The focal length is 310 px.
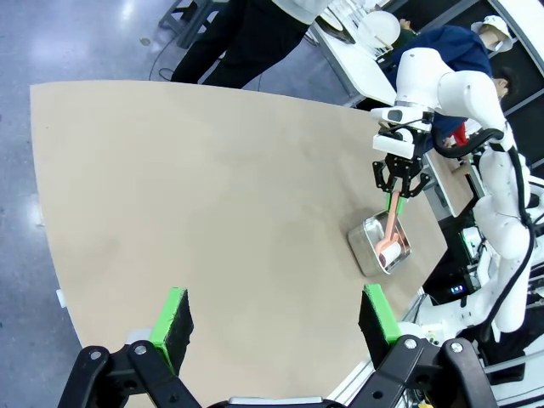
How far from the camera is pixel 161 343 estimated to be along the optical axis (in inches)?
3.97

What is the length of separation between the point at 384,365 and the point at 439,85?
0.591 metres

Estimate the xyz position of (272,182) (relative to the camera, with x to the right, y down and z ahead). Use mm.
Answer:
(3, -48, 560)

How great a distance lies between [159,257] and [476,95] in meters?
0.577

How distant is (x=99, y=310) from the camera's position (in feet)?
0.950

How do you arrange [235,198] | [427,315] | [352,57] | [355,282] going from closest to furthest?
1. [235,198]
2. [355,282]
3. [427,315]
4. [352,57]

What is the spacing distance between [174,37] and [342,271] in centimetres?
192.1

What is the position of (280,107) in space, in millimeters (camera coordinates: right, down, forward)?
(24, -235, 689)

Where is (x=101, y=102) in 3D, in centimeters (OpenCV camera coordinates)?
(-25.1, -15.8, 39.1)

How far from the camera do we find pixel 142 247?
0.355m

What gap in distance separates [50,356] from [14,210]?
0.545m

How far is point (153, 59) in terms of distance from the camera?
62.83 inches

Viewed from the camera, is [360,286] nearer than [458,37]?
Yes

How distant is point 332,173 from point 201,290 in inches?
17.55

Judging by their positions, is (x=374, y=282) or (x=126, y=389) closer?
(x=126, y=389)

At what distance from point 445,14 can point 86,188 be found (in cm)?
498.2

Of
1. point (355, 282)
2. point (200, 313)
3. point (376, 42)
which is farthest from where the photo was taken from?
point (376, 42)

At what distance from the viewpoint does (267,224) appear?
19.97 inches

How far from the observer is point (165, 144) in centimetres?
44.0

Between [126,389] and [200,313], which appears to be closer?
[126,389]

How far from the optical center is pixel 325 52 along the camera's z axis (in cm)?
122.0

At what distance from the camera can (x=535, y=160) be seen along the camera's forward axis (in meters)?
3.246

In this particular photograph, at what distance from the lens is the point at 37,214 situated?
926 mm
